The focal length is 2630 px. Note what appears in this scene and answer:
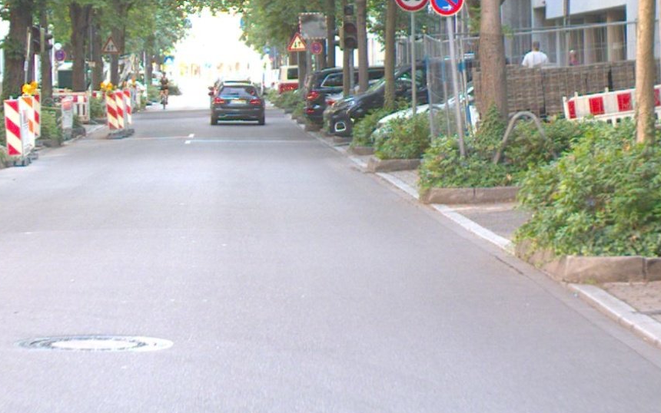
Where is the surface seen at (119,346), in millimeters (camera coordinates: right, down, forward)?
(-1143, 752, 14256)

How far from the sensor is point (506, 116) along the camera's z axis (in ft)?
126

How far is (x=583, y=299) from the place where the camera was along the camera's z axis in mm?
18079

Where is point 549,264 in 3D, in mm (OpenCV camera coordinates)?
(1712, 452, 20791)

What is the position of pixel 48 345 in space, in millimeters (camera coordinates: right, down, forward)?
(-1539, 759, 14392)

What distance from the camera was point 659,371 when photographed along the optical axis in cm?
1365

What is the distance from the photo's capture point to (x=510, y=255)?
22.0m

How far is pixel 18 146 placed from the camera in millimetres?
48927

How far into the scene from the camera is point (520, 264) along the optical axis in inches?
831

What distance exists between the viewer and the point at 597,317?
658 inches

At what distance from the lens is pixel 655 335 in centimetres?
1571

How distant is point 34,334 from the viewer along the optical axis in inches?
582
